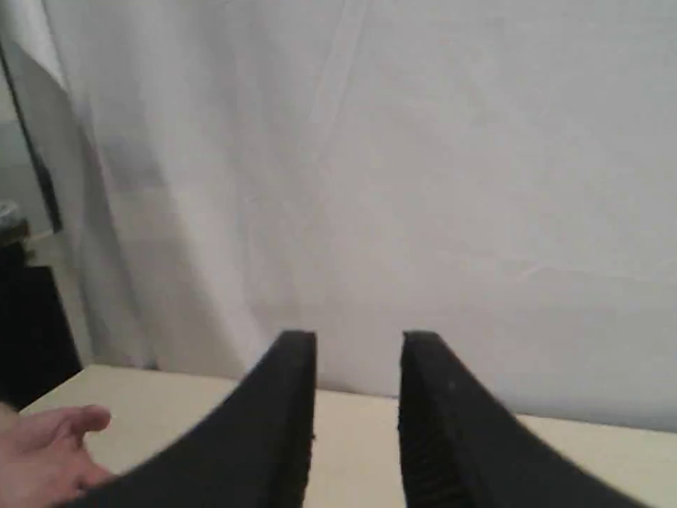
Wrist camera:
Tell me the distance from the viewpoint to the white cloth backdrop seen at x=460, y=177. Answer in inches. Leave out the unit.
27.3

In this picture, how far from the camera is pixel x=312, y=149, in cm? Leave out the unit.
75.1

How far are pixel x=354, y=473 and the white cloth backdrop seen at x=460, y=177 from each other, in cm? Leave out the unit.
34.6

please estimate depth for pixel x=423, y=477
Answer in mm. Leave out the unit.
96

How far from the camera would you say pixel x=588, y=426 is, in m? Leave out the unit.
0.722

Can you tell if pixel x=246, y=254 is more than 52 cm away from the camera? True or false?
True.

